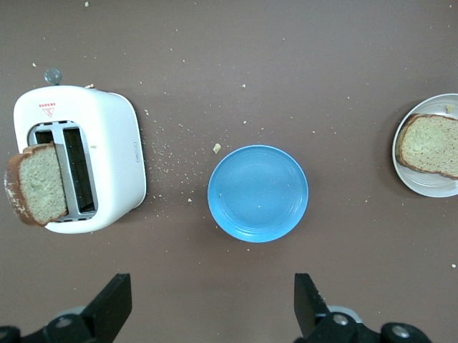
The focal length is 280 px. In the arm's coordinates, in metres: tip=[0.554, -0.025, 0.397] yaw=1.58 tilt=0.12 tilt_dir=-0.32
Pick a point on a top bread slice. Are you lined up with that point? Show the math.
Top bread slice: pixel (33, 187)
Spot straight below the gripper: (233, 167)
Offset right in the image ≈ -0.254 m
Offset up in the image ≈ 0.011 m, after correcting for the viewing angle (in raw pixels, the point is below the landing spot)
Image right, in the arm's axes = (cos(yaw), sin(yaw)) = (cos(1.58), sin(1.58)) = (-0.009, 1.000)
Image up, in the arm's axes = (-sin(yaw), cos(yaw)) = (-1.000, -0.009)
Move = offset right × image right + offset up × image up = -0.254 × (-0.009, 1.000) + 0.011 × (-1.000, -0.009) = (-0.009, -0.254) m
New position = tip + move = (0.554, -0.025) + (-0.009, -0.254) = (0.545, -0.279) m
Distance to move = √((-0.009)² + (-0.254)²) = 0.254 m
Lined up (within 0.02 m)? 0.254 ≥ 0.02, so no
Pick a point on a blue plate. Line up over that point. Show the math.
Blue plate: pixel (258, 189)
Spot straight below the gripper: (233, 167)
Offset right in the image ≈ 0.050 m
Offset up in the image ≈ -0.046 m
Image right, in the arm's axes = (cos(yaw), sin(yaw)) = (cos(1.58), sin(1.58)) = (-0.009, 1.000)
Image up, in the arm's axes = (-sin(yaw), cos(yaw)) = (-1.000, -0.009)
Move = offset right × image right + offset up × image up = 0.050 × (-0.009, 1.000) + (-0.046) × (-1.000, -0.009) = (0.046, 0.050) m
New position = tip + move = (0.554, -0.025) + (0.046, 0.050) = (0.600, 0.025) m
Distance to move = √(0.046² + 0.050²) = 0.068 m
Lined up before the move (within 0.02 m)? 0.068 ≥ 0.02, so no
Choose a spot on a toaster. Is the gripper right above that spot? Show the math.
Toaster: pixel (91, 125)
Spot straight below the gripper: (233, 167)
Offset right in the image ≈ -0.196 m
Offset up in the image ≈ 0.089 m
Image right, in the arm's axes = (cos(yaw), sin(yaw)) = (cos(1.58), sin(1.58)) = (-0.009, 1.000)
Image up, in the arm's axes = (-sin(yaw), cos(yaw)) = (-1.000, -0.009)
Move = offset right × image right + offset up × image up = -0.196 × (-0.009, 1.000) + 0.089 × (-1.000, -0.009) = (-0.087, -0.197) m
New position = tip + move = (0.554, -0.025) + (-0.087, -0.197) = (0.467, -0.222) m
Distance to move = √((-0.087)² + (-0.197)²) = 0.215 m
Lined up (within 0.02 m)? 0.215 ≥ 0.02, so no
